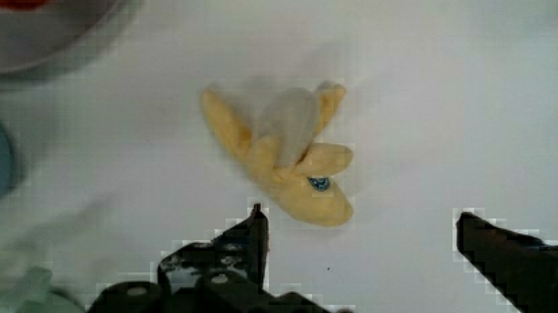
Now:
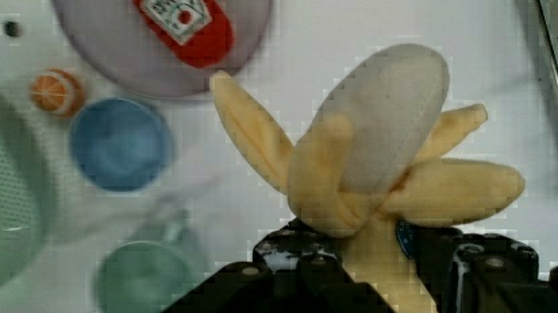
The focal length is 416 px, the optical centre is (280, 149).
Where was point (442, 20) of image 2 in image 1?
out of view
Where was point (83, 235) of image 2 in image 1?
out of view
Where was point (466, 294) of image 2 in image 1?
on the gripper
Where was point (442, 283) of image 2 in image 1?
on the gripper
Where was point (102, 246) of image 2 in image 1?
out of view
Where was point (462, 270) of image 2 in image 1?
on the gripper
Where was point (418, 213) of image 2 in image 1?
moved
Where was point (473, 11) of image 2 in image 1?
out of view
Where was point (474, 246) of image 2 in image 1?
on the gripper
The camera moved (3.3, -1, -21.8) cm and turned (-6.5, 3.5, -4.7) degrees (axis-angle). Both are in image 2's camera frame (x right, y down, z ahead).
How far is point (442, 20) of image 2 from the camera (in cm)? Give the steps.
In image 1: out of view, so can't triangulate
Estimated depth ≈ 48.9 cm
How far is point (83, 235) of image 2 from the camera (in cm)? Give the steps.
In image 1: out of view, so can't triangulate
Estimated depth ≈ 49.8 cm
